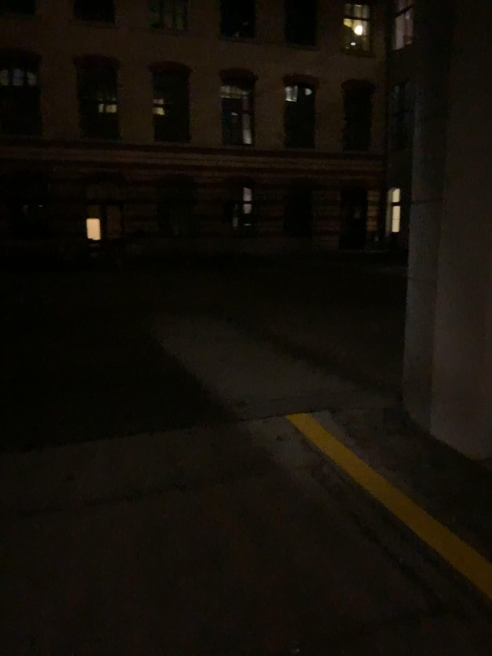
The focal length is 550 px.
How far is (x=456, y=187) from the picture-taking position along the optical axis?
3.07 meters

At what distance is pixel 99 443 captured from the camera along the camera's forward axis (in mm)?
3396

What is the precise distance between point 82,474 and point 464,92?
2940 millimetres

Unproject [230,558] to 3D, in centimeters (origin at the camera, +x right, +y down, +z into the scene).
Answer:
(-6, 99, 229)

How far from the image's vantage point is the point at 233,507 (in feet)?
8.78

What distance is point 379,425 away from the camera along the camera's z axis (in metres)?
3.63

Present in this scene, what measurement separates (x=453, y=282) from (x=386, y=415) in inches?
43.7

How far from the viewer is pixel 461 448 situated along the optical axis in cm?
317

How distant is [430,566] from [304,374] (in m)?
2.68

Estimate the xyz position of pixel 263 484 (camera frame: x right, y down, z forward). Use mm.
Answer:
(100, 865, 2902)

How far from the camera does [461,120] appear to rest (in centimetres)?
300

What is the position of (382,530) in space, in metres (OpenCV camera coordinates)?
(0.62, 0.95, 2.50)

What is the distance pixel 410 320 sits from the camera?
3699 millimetres

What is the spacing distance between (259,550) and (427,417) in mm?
1694

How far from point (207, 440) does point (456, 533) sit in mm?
1559

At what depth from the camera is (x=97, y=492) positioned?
281cm

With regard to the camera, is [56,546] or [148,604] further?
[56,546]

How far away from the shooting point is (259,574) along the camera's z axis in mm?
2201

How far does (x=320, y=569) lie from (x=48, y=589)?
1.07 metres
